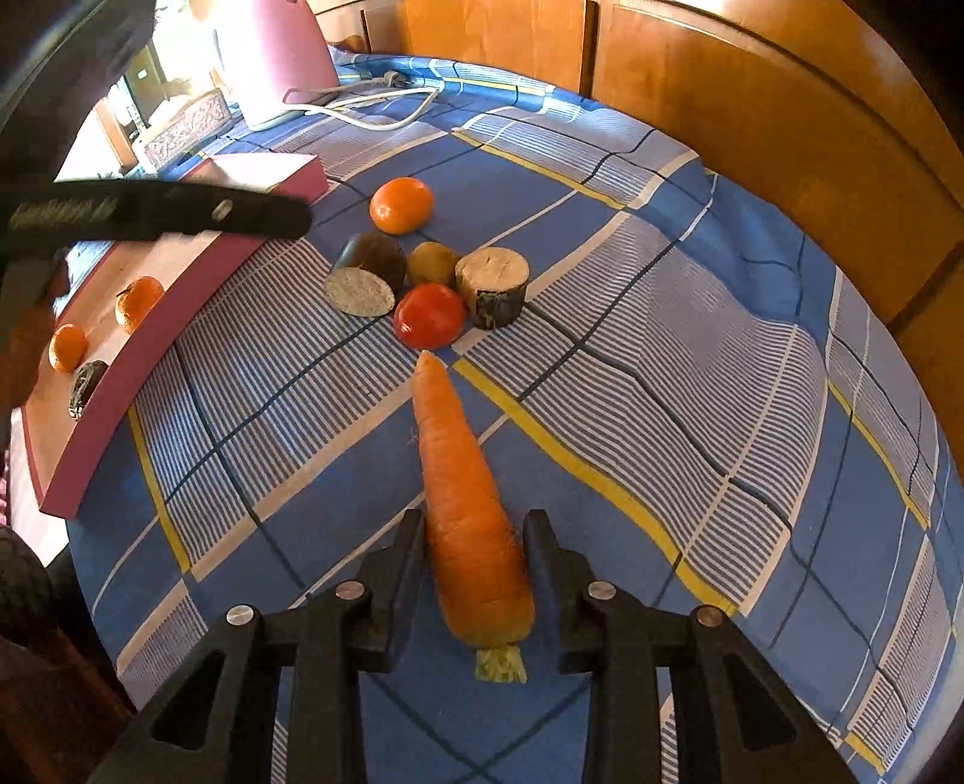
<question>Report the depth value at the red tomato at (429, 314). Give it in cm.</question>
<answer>15.0</answer>
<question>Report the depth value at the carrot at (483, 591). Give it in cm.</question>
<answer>9.7</answer>
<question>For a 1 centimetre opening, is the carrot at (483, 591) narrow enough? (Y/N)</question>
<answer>N</answer>
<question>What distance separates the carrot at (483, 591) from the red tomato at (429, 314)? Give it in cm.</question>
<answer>10.9</answer>
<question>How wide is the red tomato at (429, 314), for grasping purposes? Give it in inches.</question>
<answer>1.2</answer>
